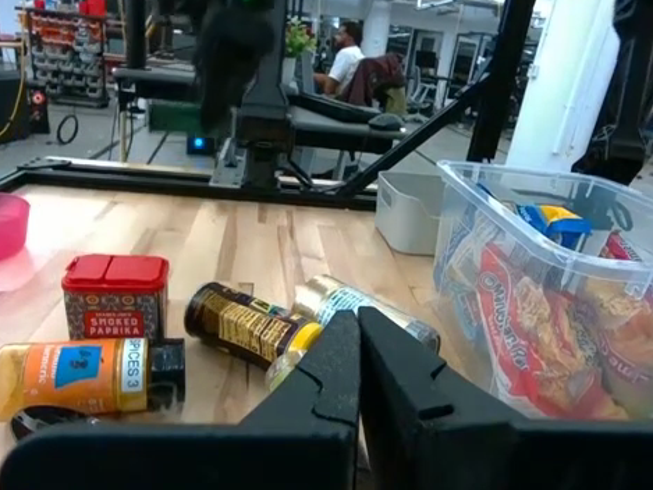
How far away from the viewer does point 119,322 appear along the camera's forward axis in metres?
0.303

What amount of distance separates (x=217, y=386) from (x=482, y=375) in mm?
213

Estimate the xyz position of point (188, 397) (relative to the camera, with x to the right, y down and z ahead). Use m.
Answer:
(-0.097, 0.108, 0.313)

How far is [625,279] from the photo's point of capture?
242mm

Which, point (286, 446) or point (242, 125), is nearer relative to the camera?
point (286, 446)

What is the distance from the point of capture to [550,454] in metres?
0.036

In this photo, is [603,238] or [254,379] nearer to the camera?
[254,379]

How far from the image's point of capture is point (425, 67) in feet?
13.215

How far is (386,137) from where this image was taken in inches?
45.21

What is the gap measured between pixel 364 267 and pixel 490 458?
0.525 metres

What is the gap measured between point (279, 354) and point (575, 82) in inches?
133.15

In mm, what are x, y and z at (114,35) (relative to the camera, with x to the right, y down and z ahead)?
(-1895, -1875, 3953)

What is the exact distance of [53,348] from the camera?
272 millimetres

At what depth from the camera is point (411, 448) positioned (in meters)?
0.064

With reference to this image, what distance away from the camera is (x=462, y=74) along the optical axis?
4050 mm

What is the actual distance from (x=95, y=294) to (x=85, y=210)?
1.238ft

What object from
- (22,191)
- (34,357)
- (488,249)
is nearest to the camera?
(34,357)

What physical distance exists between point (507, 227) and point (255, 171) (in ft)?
1.742

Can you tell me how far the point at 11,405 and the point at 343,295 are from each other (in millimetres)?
232

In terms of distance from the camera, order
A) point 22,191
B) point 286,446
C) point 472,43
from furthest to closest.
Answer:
point 472,43 > point 22,191 > point 286,446

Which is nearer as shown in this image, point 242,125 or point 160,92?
point 242,125

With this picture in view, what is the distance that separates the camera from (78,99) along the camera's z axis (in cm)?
411.6

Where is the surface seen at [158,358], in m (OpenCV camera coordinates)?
(-0.110, 0.074, 0.289)
